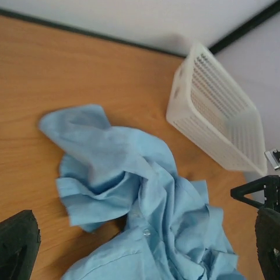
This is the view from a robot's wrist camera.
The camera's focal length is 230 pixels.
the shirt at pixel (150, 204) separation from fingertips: 9.9 in
